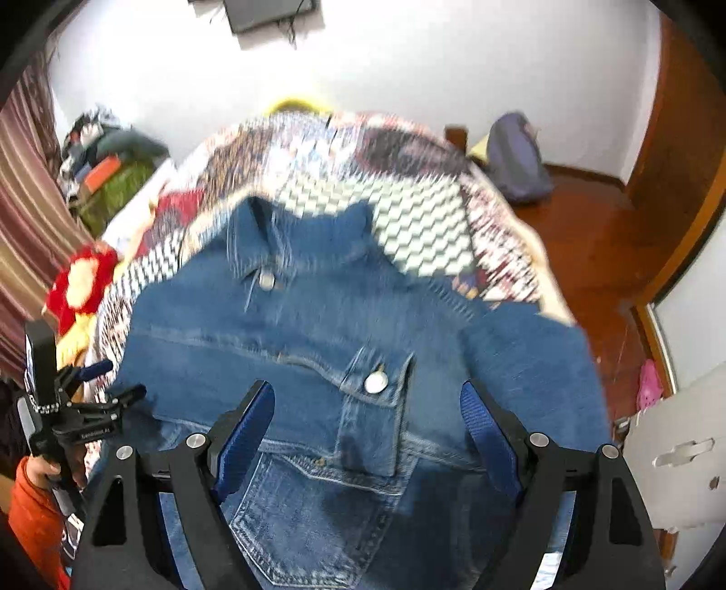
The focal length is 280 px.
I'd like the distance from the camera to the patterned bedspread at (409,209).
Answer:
36.8cm or so.
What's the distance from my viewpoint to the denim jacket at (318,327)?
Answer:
The depth is 27.5cm.
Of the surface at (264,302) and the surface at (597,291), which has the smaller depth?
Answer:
The surface at (264,302) sits closer.
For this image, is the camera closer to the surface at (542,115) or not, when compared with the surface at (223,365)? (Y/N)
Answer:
N
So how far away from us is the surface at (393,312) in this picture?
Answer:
27.0cm.
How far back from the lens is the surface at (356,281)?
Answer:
29.1cm.
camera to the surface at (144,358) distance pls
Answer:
27.9cm, roughly.
